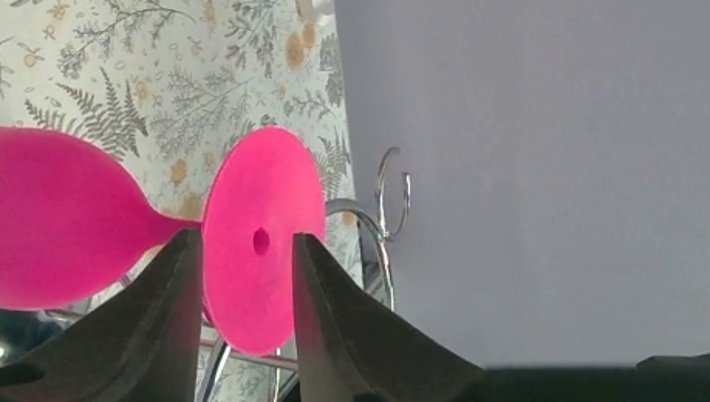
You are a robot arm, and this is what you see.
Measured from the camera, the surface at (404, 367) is 7.8 centimeters away.
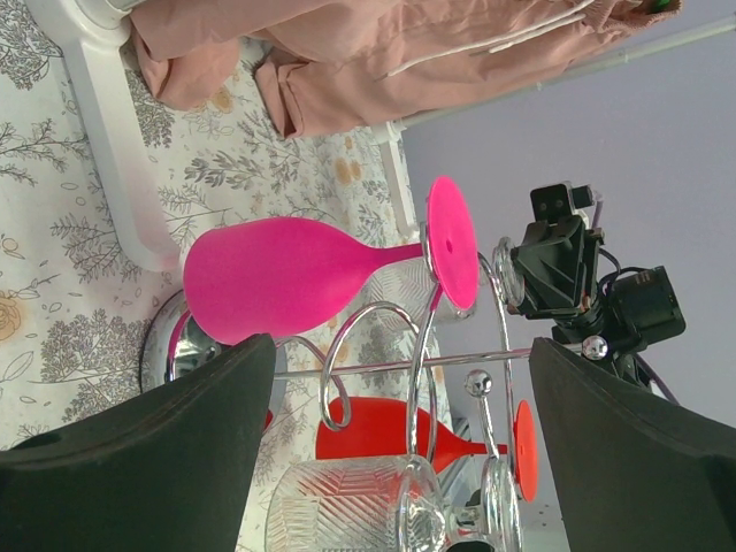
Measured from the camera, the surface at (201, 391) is 10.2 centimeters away.
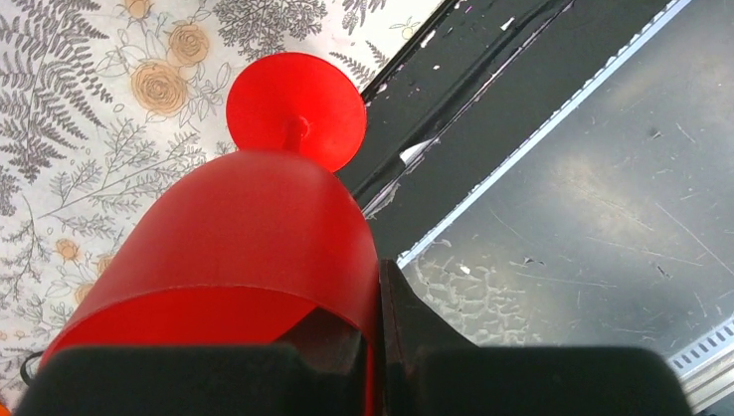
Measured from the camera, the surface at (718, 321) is 46.7 centimeters away.
